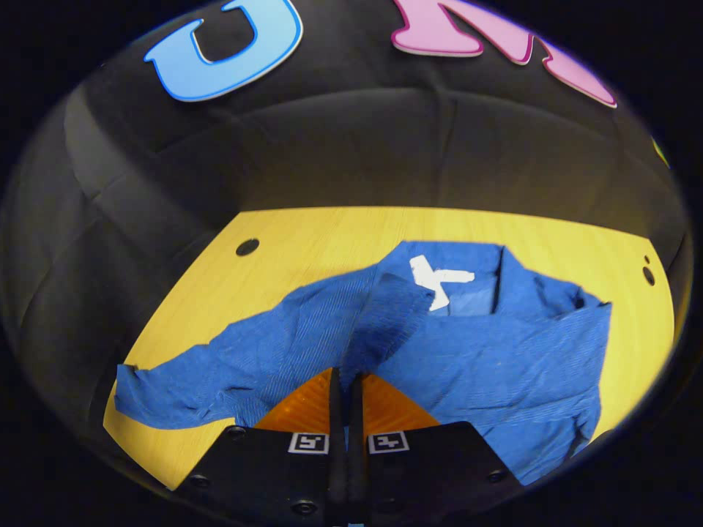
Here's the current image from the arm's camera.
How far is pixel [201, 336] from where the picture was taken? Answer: 30.8 centimeters
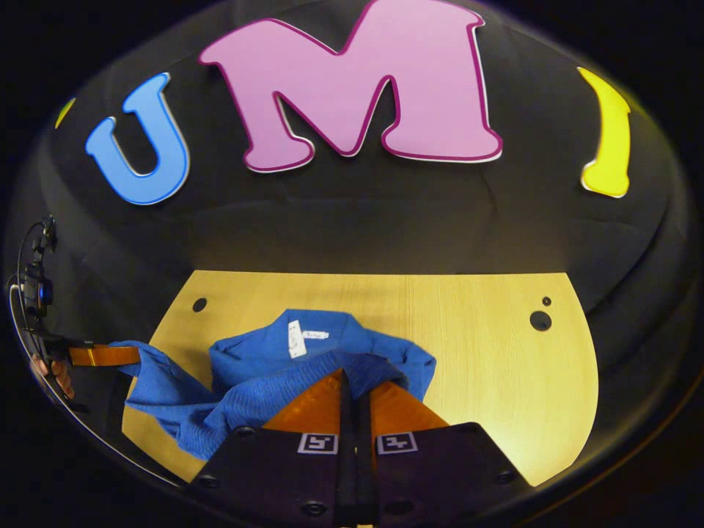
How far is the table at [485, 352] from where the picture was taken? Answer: 35.9 centimeters
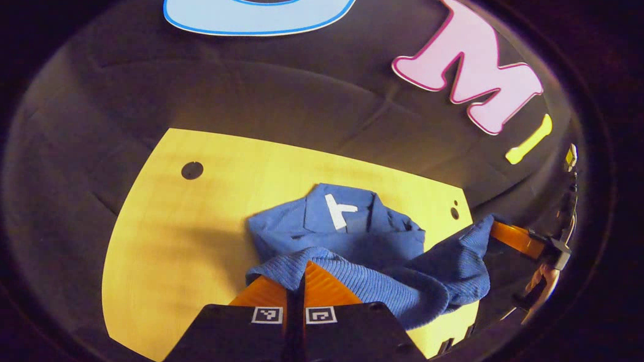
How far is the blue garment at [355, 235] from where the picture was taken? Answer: 45.7 centimeters
